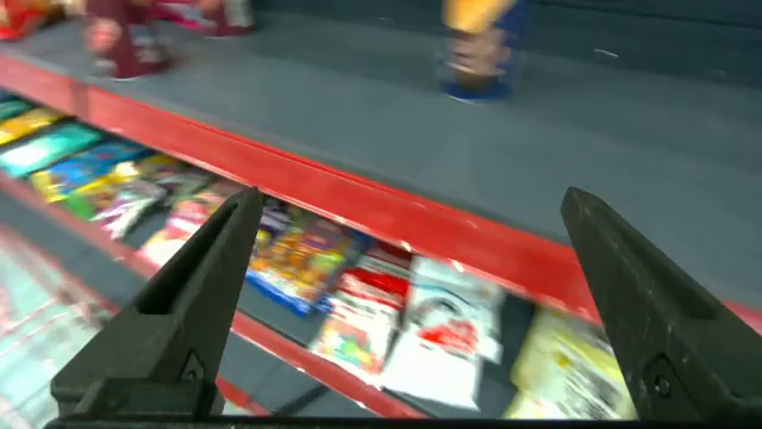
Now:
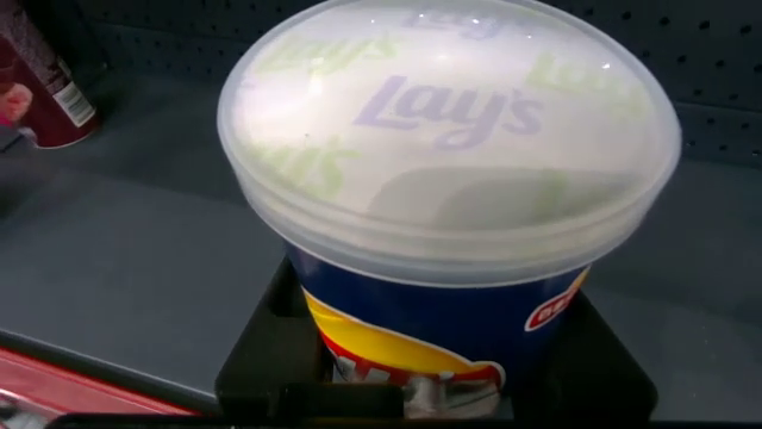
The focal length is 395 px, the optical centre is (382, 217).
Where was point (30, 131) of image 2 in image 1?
[212, 23]
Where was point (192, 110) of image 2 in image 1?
[314, 33]
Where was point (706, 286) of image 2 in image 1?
[702, 141]
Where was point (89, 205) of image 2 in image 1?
[241, 66]
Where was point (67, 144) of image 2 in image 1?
[230, 36]
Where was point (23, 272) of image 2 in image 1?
[199, 87]
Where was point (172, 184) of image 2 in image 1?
[295, 62]
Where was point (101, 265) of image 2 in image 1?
[245, 89]
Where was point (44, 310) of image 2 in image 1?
[210, 102]
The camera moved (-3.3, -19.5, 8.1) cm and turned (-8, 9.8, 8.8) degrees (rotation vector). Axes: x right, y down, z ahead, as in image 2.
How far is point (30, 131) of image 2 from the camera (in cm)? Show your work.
Same point in image 1: (212, 23)
Lens distortion: small
Corrected for the turn = (212, 23) rotated by (8, -9.8, -8.8) degrees = (66, -37)
Parallax in y = -37 − 131 = -168 px
Pixels from centre = -37 − 217 = -254 px
Depth = (focal length × move down − pixels from centre × move ahead) / parallax = (395 × (-19.5) − (-254) × 8.1) / (-168) = (-7702.5 − (-2057.4)) / (-168) = -5645.1 / (-168) = 33.6 cm
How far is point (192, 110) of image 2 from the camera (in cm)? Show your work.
Same point in image 1: (314, 33)
Lens distortion: small
Corrected for the turn = (314, 33) rotated by (8, -9.8, -8.8) degrees = (196, -32)
Parallax in y = -32 − 110 = -142 px
Pixels from centre = -32 − 217 = -249 px
Depth = (focal length × move down − pixels from centre × move ahead) / parallax = (395 × (-19.5) − (-249) × 8.1) / (-142) = (-7702.5 − (-2016.9)) / (-142) = -5685.6 / (-142) = 40.0 cm
